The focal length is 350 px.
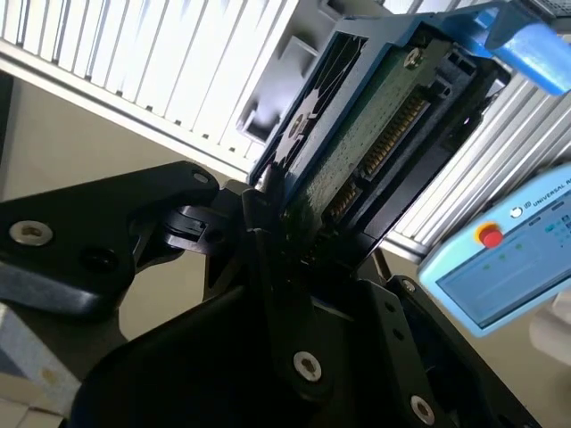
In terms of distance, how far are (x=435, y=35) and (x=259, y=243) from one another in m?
0.074

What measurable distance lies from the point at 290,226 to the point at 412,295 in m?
0.047

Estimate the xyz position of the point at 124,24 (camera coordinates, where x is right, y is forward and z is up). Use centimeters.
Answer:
(-19.0, 41.6, 22.3)

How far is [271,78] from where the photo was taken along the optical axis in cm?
43.6

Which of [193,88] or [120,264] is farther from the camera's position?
[193,88]

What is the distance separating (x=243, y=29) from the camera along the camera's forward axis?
0.418 meters

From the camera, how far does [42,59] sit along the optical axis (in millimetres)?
436

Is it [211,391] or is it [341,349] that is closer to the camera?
[211,391]

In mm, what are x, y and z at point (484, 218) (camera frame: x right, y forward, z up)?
(287, 502, -10)

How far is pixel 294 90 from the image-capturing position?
1.454 ft

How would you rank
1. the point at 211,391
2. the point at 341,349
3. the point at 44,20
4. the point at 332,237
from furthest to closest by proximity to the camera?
the point at 44,20, the point at 332,237, the point at 341,349, the point at 211,391

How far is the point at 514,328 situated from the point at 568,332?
129.8cm

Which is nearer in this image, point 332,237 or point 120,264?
point 120,264

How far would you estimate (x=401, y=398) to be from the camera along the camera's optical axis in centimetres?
6.9

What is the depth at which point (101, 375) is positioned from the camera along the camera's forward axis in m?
0.055

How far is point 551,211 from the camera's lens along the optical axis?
1.666ft

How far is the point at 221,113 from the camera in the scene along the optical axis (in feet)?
1.534

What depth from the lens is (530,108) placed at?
0.460 metres

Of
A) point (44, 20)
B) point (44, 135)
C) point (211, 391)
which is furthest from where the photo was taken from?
point (44, 135)

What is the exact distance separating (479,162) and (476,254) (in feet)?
0.466

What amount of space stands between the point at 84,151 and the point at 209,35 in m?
1.126

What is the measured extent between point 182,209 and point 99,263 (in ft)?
0.121

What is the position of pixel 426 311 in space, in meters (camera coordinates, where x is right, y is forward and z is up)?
(0.045, 0.111, -0.031)
